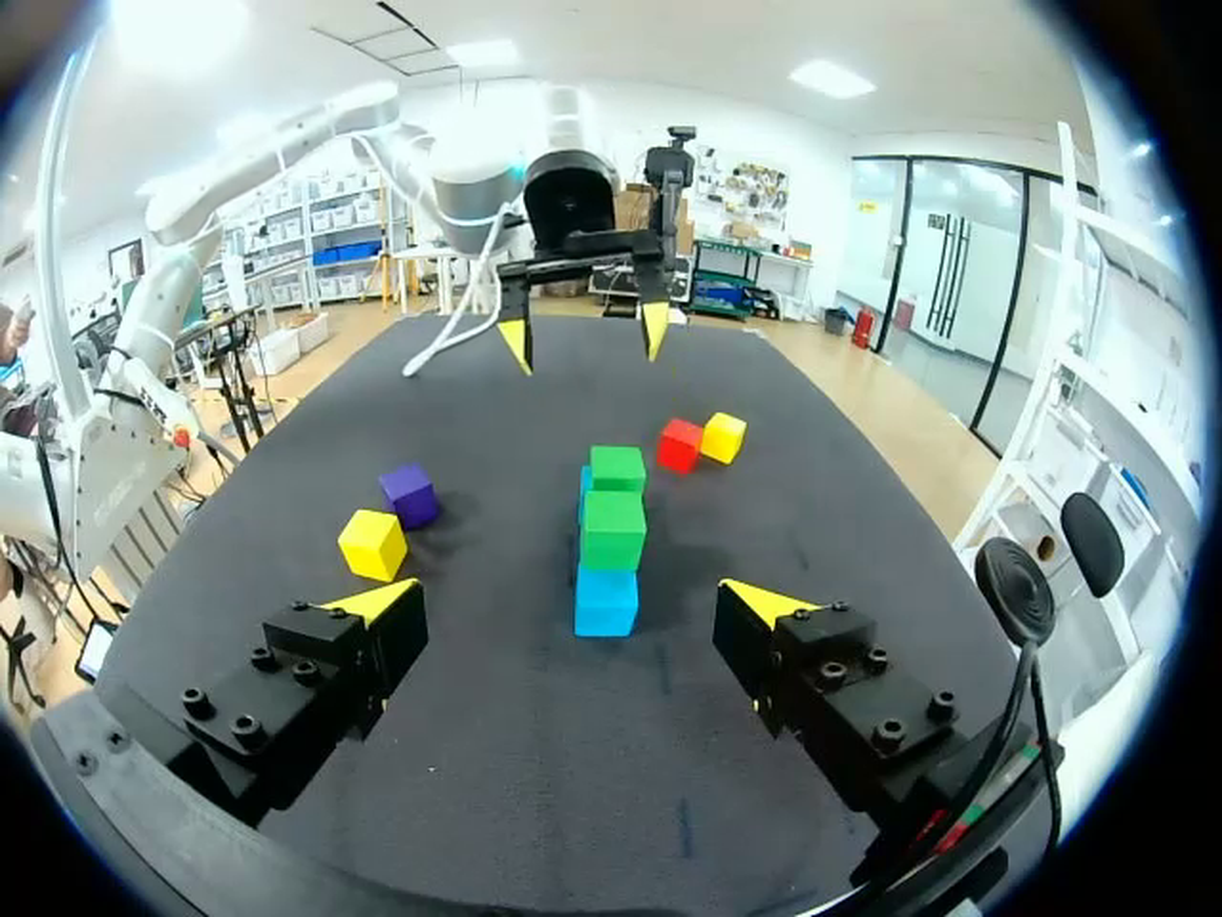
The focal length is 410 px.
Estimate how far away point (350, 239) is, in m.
3.575
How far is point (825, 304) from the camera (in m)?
4.069
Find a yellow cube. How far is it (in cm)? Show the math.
Location: (724, 436)
Opposite edges: (714, 461), (729, 415)
Size in the image = sqrt((729 - 714)^2 + (461 - 415)^2) = 48 px
True size: about 4.2 cm
Depth = focal length * true size / size in the image = 410 * 4.2 / 48 = 35.9 cm
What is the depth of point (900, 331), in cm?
321.2
